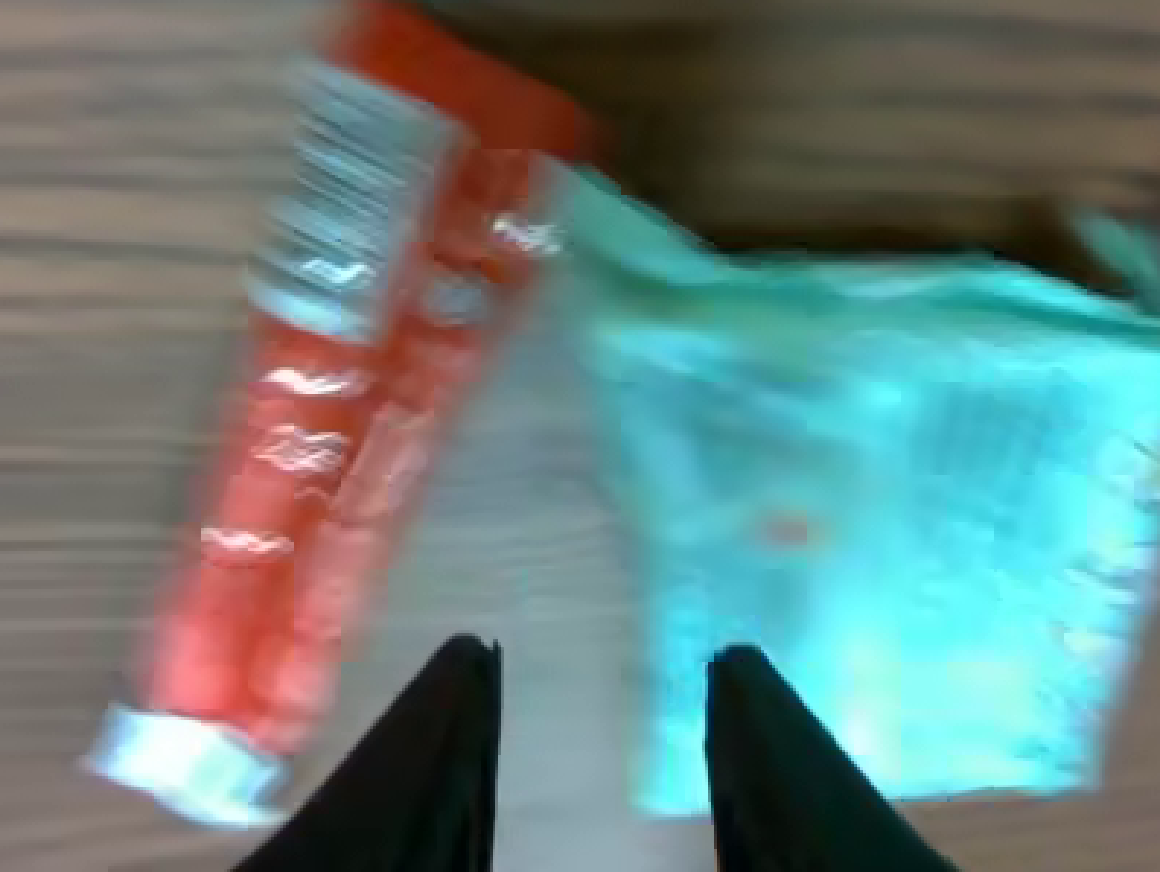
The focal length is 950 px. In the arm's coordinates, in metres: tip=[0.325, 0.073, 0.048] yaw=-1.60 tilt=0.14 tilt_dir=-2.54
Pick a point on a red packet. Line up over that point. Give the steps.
Red packet: at (435, 138)
Going straight down, the gripper lands at: (583, 387)
Gap right in the image ≈ -0.018 m
Gap up in the image ≈ 0.038 m
Image right, in the arm's axes = (cos(yaw), sin(yaw)) = (cos(-1.60), sin(-1.60)) = (-0.029, -1.000)
Image up, in the arm's axes = (-sin(yaw), cos(yaw)) = (1.000, -0.029)
Move = gap right * image right + gap up * image up = -0.018 * (-0.029, -1.000) + 0.038 * (1.000, -0.029) = (0.039, 0.017) m
Target = tip + move = (0.325, 0.073) + (0.039, 0.017) = (0.364, 0.090) m
Length of the move = sqrt(0.039^2 + 0.017^2) = 0.043 m
Lined up to begin with (within 0.02 m)? 0.043 >= 0.02, so no
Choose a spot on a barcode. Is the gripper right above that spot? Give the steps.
Barcode: at (377, 138)
Going straight down, the gripper lands at: (583, 387)
Gap right in the image ≈ -0.026 m
Gap up in the image ≈ 0.038 m
Image right, in the arm's axes = (cos(yaw), sin(yaw)) = (cos(-1.60), sin(-1.60)) = (-0.029, -1.000)
Image up, in the arm's axes = (-sin(yaw), cos(yaw)) = (1.000, -0.029)
Move = gap right * image right + gap up * image up = -0.026 * (-0.029, -1.000) + 0.038 * (1.000, -0.029) = (0.039, 0.025) m
Target = tip + move = (0.325, 0.073) + (0.039, 0.025) = (0.364, 0.098) m
Length of the move = sqrt(0.039^2 + 0.025^2) = 0.046 m
Lined up (within 0.02 m)? 0.046 >= 0.02, so no
